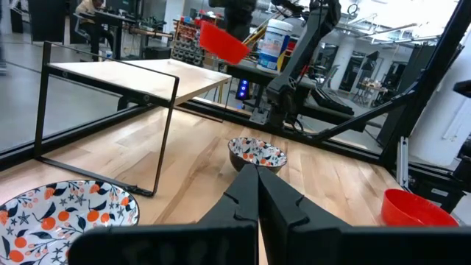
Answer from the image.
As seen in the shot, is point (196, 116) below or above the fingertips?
above
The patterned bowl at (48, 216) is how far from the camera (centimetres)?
28.7
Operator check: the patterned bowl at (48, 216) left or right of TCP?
left
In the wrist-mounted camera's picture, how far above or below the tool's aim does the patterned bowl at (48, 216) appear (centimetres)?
down by 13.5
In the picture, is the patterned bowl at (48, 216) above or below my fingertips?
below
